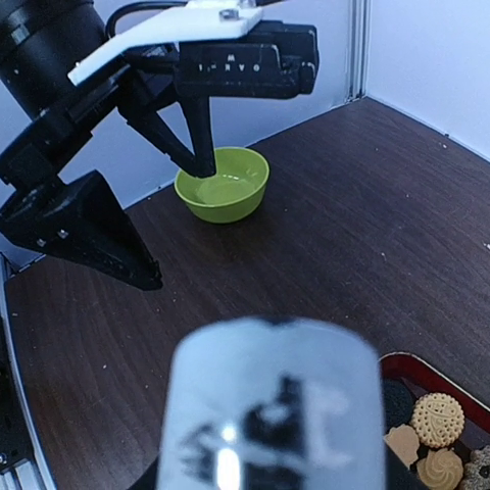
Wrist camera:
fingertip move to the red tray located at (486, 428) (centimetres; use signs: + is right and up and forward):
18, -15, 8
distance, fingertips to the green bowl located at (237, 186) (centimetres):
37
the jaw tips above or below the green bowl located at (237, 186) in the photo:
below
